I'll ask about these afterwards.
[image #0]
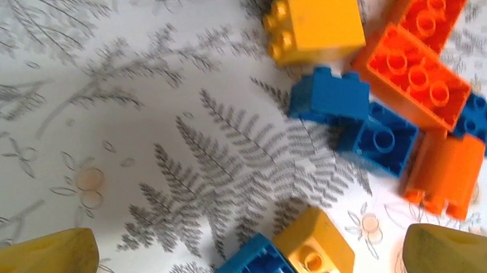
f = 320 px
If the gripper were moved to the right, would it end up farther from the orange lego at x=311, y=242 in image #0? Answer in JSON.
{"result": false}
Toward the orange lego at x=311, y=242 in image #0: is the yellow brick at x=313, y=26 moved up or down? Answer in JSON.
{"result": "down"}
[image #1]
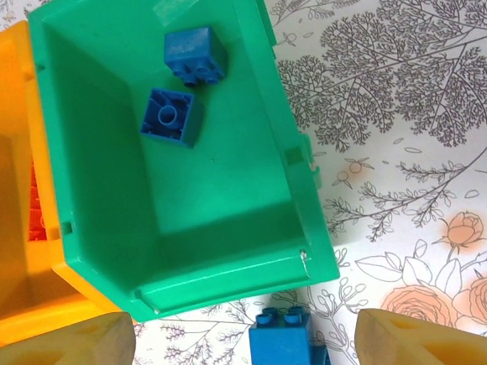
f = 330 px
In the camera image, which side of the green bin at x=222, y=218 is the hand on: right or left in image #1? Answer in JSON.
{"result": "right"}
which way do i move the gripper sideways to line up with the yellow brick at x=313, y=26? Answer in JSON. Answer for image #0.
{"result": "right"}
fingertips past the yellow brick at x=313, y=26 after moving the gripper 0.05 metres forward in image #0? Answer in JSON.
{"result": false}
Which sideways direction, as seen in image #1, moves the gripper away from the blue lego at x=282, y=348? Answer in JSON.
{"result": "left"}
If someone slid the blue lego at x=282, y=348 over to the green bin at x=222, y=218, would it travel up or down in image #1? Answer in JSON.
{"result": "up"}
